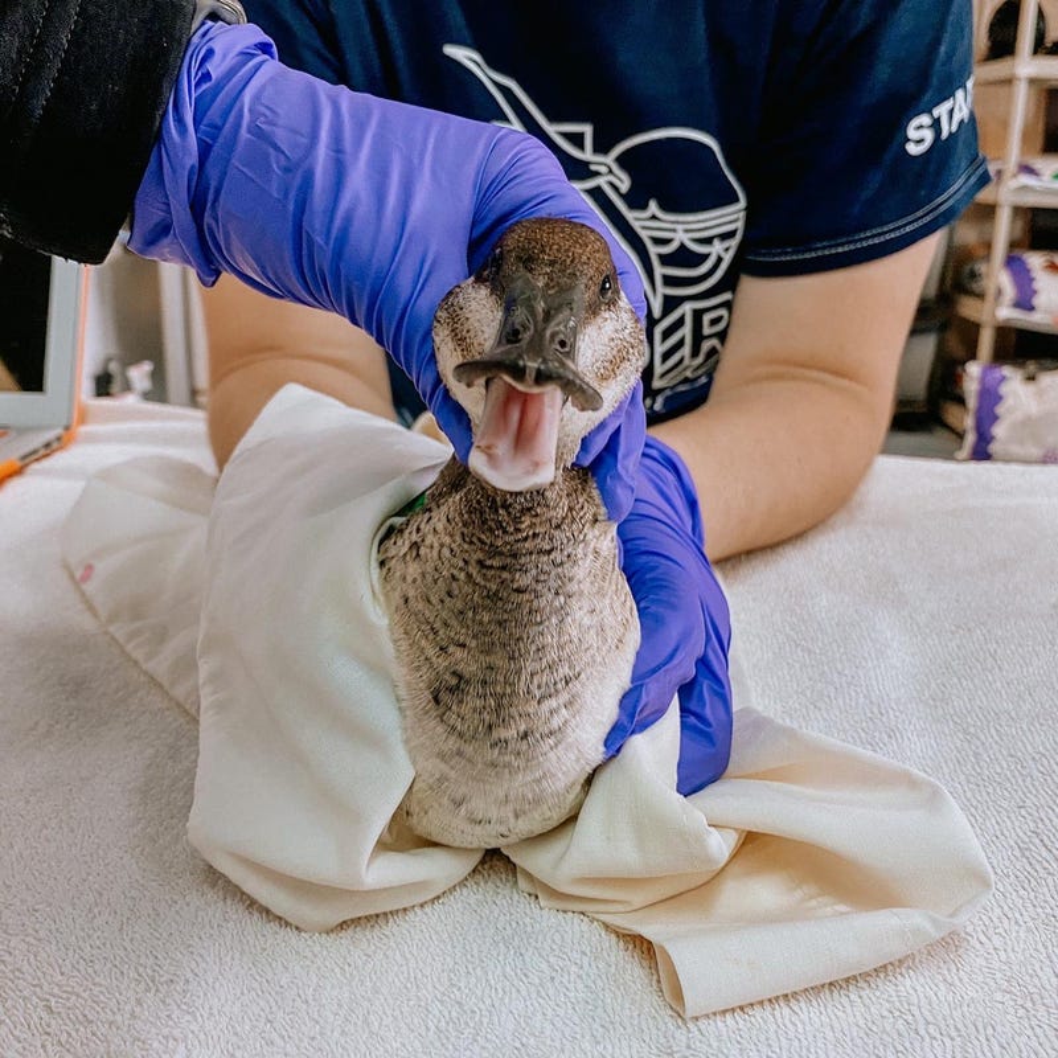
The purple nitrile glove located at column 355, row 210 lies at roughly 19.6 inches from the camera.
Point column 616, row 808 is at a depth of 18.1 inches.
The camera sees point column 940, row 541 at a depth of 26.9 inches.
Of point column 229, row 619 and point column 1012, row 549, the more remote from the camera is point column 1012, row 549.
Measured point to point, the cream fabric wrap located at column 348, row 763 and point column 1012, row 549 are 12.9 inches apart.
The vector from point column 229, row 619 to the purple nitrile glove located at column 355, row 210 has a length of 5.3 inches.
